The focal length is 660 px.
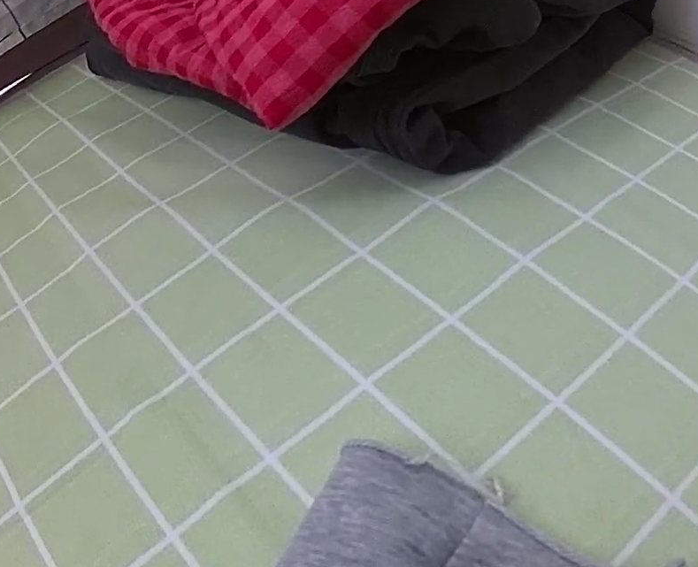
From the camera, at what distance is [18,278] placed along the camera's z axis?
0.281 m

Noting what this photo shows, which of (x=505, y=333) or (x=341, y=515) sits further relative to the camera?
(x=505, y=333)

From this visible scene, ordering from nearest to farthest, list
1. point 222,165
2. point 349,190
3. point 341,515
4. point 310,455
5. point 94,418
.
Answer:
1. point 341,515
2. point 310,455
3. point 94,418
4. point 349,190
5. point 222,165

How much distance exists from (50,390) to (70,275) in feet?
0.206

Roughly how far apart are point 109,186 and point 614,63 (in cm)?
27.3

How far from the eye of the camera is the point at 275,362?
0.223 m

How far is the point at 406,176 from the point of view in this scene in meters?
0.282

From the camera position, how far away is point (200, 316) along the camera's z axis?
0.243 m

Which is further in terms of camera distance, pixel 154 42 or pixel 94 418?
pixel 154 42

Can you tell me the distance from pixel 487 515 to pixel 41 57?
1.483ft

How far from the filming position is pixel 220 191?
11.62 inches

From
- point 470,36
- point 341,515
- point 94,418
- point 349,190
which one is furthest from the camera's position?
point 349,190

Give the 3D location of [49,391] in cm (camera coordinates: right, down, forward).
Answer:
(-11.4, 3.7, 23.0)

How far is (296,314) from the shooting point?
0.776ft

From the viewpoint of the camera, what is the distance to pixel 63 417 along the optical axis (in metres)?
0.221

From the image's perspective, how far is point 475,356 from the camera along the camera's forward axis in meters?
0.213

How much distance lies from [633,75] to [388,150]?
0.533ft

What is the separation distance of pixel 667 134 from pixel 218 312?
0.223 m

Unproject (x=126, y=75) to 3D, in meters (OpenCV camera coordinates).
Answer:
(-0.136, -0.136, 0.387)

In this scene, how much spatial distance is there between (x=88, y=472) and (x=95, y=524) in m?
0.020

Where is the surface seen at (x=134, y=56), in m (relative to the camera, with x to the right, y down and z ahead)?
(-0.101, -0.113, 0.294)

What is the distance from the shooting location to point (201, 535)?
0.182 metres

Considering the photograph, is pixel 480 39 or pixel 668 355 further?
pixel 480 39
